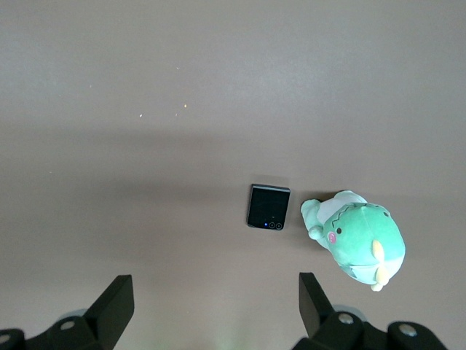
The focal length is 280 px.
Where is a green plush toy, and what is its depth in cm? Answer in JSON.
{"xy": [361, 243], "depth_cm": 36.7}
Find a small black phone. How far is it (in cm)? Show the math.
Location: (268, 207)
Opposite edges: (265, 228), (270, 186)
Apparent span = √((270 − 265)² + (228 − 186)²) = 42 px
Actual span ≈ 8.3 cm
Depth = focal length × actual span / apparent span = 280 × 8.3 / 42 = 55.3 cm
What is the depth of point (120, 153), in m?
0.515
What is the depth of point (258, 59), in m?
0.474
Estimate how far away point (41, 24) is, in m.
0.461
